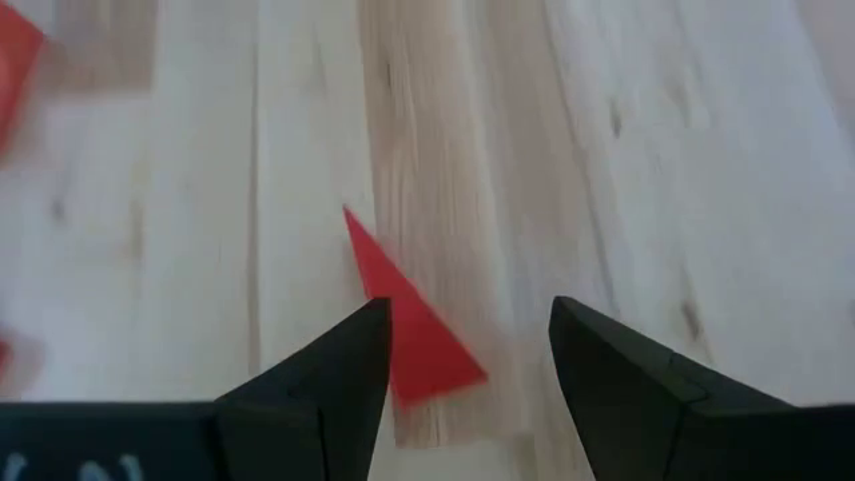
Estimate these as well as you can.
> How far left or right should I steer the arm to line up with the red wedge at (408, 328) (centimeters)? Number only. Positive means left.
+1.9
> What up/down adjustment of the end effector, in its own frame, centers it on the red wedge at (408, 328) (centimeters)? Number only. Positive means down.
+2.0
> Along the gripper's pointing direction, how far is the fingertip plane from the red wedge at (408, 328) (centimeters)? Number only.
2.7
